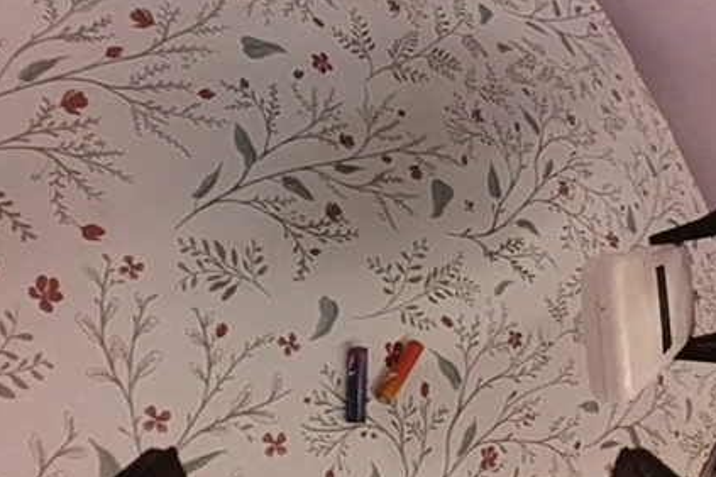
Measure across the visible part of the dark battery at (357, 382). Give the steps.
Physical span ~ 4.2 cm
Edges: (357, 347), (357, 422)
Span in pixels = 422 - 347 = 75 px
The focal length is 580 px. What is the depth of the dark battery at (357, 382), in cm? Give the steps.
Depth = focal length * physical span / span in pixels = 580 * 4.2 / 75 = 32.5 cm
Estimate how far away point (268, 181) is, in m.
0.332
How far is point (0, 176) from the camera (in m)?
0.241
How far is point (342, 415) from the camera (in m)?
0.300
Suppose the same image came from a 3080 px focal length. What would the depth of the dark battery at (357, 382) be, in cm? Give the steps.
Depth = focal length * physical span / span in pixels = 3080 * 4.2 / 75 = 172.5 cm
